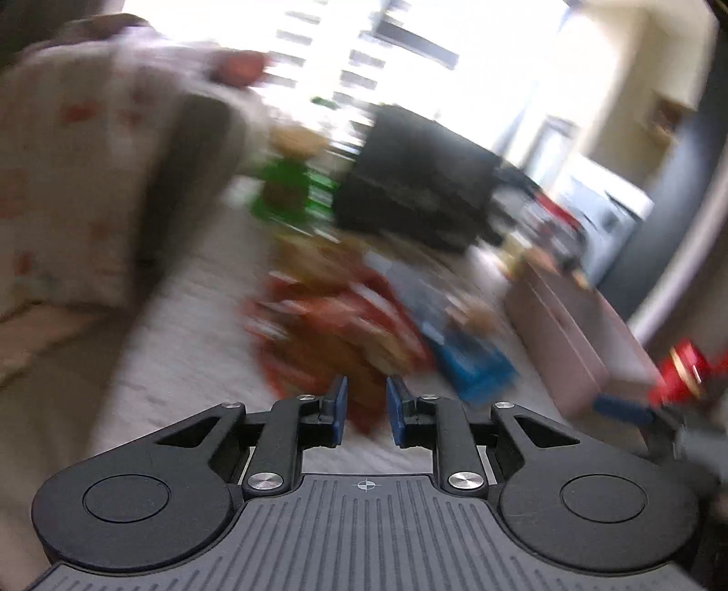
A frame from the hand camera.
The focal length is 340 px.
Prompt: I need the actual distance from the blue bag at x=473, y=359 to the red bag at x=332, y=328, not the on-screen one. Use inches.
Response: approx. 5.4in

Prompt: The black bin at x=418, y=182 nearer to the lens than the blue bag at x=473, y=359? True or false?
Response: false

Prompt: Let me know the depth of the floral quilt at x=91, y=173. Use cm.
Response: approx. 22.5cm

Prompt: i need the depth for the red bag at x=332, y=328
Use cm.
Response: approx. 21.7cm

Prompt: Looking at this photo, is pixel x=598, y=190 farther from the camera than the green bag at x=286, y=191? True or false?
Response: true

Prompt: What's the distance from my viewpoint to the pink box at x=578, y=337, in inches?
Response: approx. 11.7in

